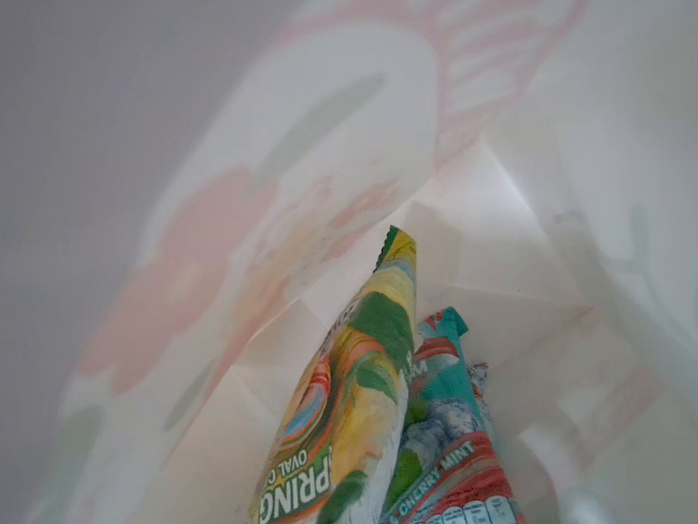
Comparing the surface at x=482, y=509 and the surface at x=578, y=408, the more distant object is the surface at x=578, y=408.
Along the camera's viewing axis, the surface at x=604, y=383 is 22 centimetres out.
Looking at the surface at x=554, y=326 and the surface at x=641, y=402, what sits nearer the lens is the surface at x=641, y=402.
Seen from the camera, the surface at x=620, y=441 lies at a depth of 20 centimetres.
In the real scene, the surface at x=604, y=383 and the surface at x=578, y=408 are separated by 2 centimetres, point to point.
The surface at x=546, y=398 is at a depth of 23 centimetres.
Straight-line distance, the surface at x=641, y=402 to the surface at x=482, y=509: 11 centimetres.
